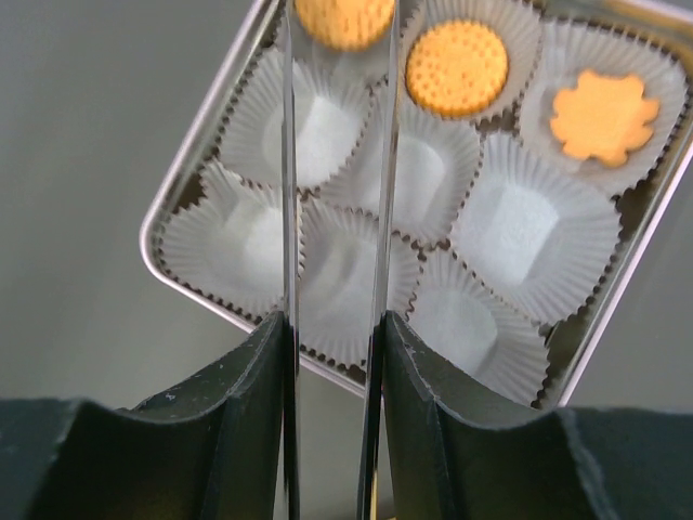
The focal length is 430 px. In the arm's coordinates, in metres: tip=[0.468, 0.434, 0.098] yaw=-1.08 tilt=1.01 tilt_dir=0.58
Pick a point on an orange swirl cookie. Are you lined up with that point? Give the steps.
Orange swirl cookie: pixel (458, 60)
Spot straight below the gripper: (355, 321)
Error right in the image ≈ 0.052 m
Error up in the image ≈ 0.123 m
Image right, in the arm's axes = (cos(yaw), sin(yaw)) = (cos(-1.08), sin(-1.08)) = (0.471, -0.882)
Image up, in the arm's axes = (-sin(yaw), cos(yaw)) = (0.882, 0.471)
Move = error right * image right + error up * image up = 0.052 * (0.471, -0.882) + 0.123 * (0.882, 0.471) = (0.133, 0.012) m
New position = tip + move = (0.468, 0.434) + (0.133, 0.012) = (0.601, 0.446) m
Length of the move = sqrt(0.133^2 + 0.012^2) = 0.134 m
Lined up (within 0.02 m)? 0.134 >= 0.02, so no
